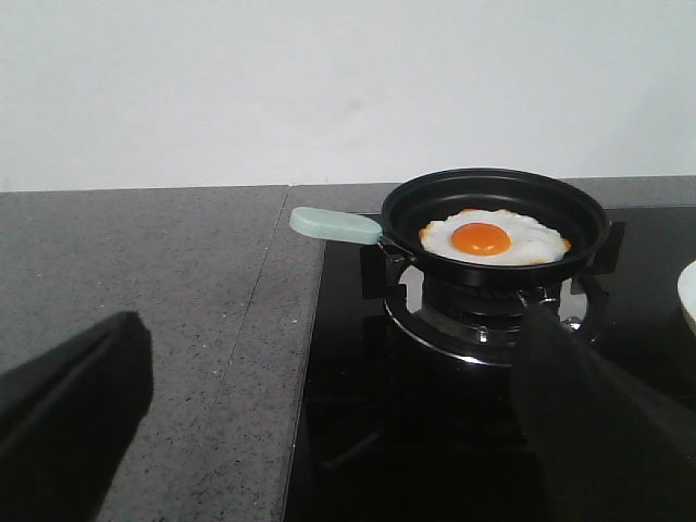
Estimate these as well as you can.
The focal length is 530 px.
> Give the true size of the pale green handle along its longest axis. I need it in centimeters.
6.3 centimetres.
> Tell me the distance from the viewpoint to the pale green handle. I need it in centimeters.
33.8 centimetres.
